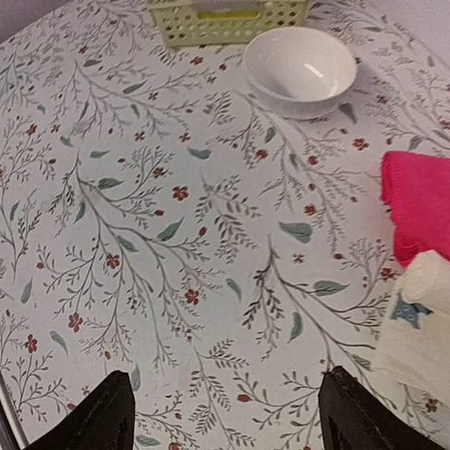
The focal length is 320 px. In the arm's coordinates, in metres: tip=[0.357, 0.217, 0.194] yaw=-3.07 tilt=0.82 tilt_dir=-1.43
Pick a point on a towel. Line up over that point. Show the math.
Towel: pixel (437, 347)
Spot straight below the gripper: (242, 359)
Gap right in the image ≈ 0.174 m
Gap up in the image ≈ -0.009 m, ignoring height (the point only appears above the landing spot because of the viewpoint)
Image right, in the arm's axes = (cos(yaw), sin(yaw)) = (cos(-3.07), sin(-3.07)) = (-0.997, -0.072)
Image up, in the arm's axes = (-sin(yaw), cos(yaw)) = (0.072, -0.997)
Move = gap right × image right + gap up × image up = 0.174 × (-0.997, -0.072) + (-0.009) × (0.072, -0.997) = (-0.174, -0.004) m
Goal = tip + move = (0.357, 0.217) + (-0.174, -0.004) = (0.183, 0.213) m
Length of the move = √((-0.174)² + (-0.004)²) = 0.174 m
Lined up to begin with (within 0.02 m)? 0.174 ≥ 0.02, so no
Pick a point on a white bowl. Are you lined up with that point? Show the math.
White bowl: pixel (301, 70)
Spot straight below the gripper: (242, 359)
Gap right in the image ≈ 0.083 m
Gap up in the image ≈ 0.294 m
Image right, in the arm's axes = (cos(yaw), sin(yaw)) = (cos(-3.07), sin(-3.07)) = (-0.997, -0.072)
Image up, in the arm's axes = (-sin(yaw), cos(yaw)) = (0.072, -0.997)
Move = gap right × image right + gap up × image up = 0.083 × (-0.997, -0.072) + 0.294 × (0.072, -0.997) = (-0.062, -0.299) m
Goal = tip + move = (0.357, 0.217) + (-0.062, -0.299) = (0.295, -0.082) m
Length of the move = √((-0.062)² + (-0.299)²) = 0.305 m
Lined up (within 0.02 m)? 0.305 ≥ 0.02, so no
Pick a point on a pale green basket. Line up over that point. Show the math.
Pale green basket: pixel (185, 27)
Spot straight below the gripper: (242, 359)
Gap right in the image ≈ -0.052 m
Gap up in the image ≈ 0.387 m
Image right, in the arm's axes = (cos(yaw), sin(yaw)) = (cos(-3.07), sin(-3.07)) = (-0.997, -0.072)
Image up, in the arm's axes = (-sin(yaw), cos(yaw)) = (0.072, -0.997)
Move = gap right × image right + gap up × image up = -0.052 × (-0.997, -0.072) + 0.387 × (0.072, -0.997) = (0.080, -0.382) m
Goal = tip + move = (0.357, 0.217) + (0.080, -0.382) = (0.437, -0.165) m
Length of the move = √(0.080² + (-0.382)²) = 0.390 m
Lined up to begin with (within 0.02 m)? 0.390 ≥ 0.02, so no
